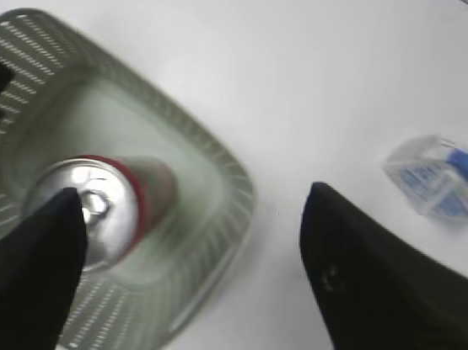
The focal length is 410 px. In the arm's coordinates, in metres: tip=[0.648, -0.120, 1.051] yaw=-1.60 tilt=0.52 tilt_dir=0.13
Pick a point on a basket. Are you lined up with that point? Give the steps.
Basket: at (207, 190)
Going straight down, the gripper lands at: (216, 184)
Gap right in the picture ~ -0.009 m
Gap up in the picture ~ -0.005 m
Picture right, in the arm's axes = (cos(yaw), sin(yaw)) = (cos(-1.60), sin(-1.60)) = (-0.029, -1.000)
Picture up, in the arm's axes = (-sin(yaw), cos(yaw)) = (1.000, -0.029)
Move = gap right * picture right + gap up * picture up = -0.009 * (-0.029, -1.000) + (-0.005) * (1.000, -0.029) = (-0.005, 0.009) m
Goal = tip + move = (0.648, -0.120) + (-0.005, 0.009) = (0.643, -0.111) m
Length of the move = sqrt((-0.005)**2 + 0.009**2) = 0.010 m
Lined up (within 0.02 m)? 0.010 < 0.02, so yes
